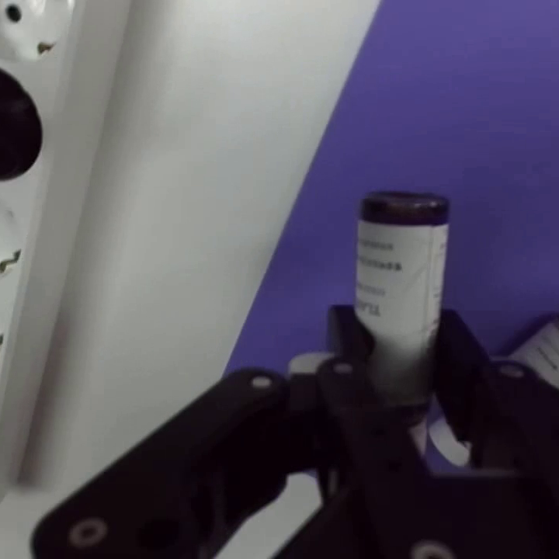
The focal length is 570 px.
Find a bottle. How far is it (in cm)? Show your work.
Position in the image: (401, 272)
Edges: (355, 294), (441, 302)
Span in the image = sqrt((441 - 355)**2 + (302 - 294)**2) = 86 px
Physical span ~ 2.3 cm
Depth = focal length * physical span / span in the image = 570 * 2.3 / 86 = 15.2 cm
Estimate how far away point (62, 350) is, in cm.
27.2
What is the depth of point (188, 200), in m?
0.237
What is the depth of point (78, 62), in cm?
19.0
